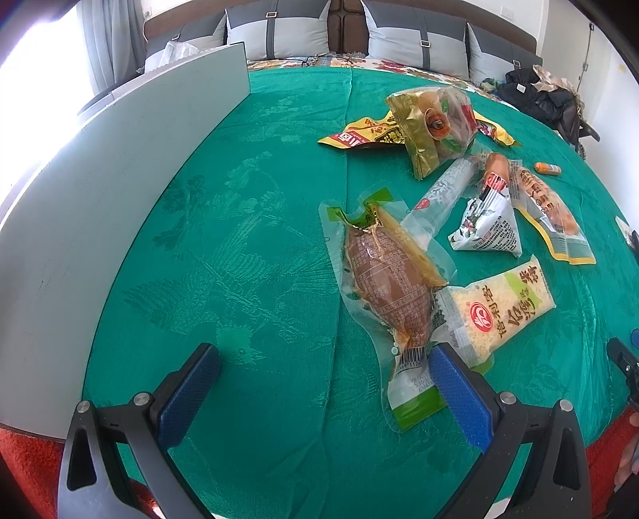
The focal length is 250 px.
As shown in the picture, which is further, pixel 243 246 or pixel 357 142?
pixel 357 142

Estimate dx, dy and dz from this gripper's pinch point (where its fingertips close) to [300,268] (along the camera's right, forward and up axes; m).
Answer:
(-0.013, 0.007, 0.038)

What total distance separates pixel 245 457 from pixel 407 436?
7.4cm

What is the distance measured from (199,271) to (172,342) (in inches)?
1.83

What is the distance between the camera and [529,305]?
0.344 ft

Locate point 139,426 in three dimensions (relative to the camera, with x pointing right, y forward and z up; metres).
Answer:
(-0.055, 0.047, -0.045)

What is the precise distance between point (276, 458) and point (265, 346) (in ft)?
0.18

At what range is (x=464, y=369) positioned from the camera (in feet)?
0.26

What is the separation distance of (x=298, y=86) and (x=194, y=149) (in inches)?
9.44

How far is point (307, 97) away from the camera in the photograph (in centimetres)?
29.1

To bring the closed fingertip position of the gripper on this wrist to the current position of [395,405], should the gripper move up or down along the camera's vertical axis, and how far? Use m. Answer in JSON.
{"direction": "down", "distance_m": 0.024}

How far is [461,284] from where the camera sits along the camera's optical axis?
13.1cm

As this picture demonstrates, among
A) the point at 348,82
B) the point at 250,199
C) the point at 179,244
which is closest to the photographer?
the point at 179,244

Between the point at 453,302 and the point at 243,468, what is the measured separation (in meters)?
0.13

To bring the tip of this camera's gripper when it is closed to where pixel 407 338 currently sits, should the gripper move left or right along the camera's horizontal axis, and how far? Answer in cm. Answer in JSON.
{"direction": "right", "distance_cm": 3.9}

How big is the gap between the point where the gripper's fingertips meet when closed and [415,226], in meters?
0.08

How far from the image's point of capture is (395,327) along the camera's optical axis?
0.11 metres

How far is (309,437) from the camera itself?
9.2cm

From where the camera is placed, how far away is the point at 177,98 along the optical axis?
0.512 feet

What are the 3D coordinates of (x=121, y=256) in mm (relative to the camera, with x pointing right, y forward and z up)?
(-152, 140, 13)

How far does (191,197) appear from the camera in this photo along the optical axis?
0.571 ft

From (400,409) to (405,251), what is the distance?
0.07 m

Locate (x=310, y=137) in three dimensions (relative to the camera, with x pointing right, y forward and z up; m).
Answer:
(-0.012, 0.218, 0.137)

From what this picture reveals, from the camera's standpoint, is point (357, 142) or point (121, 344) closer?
point (121, 344)

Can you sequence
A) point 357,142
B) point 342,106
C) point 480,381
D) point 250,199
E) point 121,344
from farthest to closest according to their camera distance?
point 342,106 > point 357,142 > point 250,199 > point 121,344 > point 480,381

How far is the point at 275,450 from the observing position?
0.09 m
